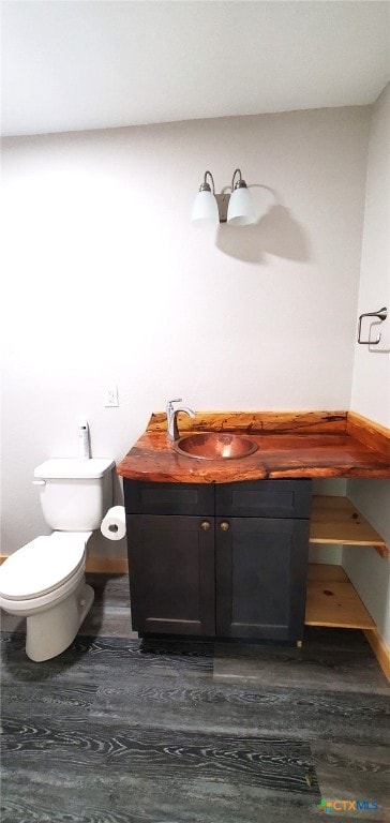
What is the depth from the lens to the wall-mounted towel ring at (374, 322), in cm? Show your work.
Edge pixels: (381, 307), (373, 347)
Real size across the view: about 17.2 cm
Size in the image = sqrt((381 - 373)^2 + (347 - 307)^2) = 41 px
Focal length: about 310 px
Distance from the camera = focal length * real size / size in the image = 310 * 17.2 / 41 = 130.0 cm
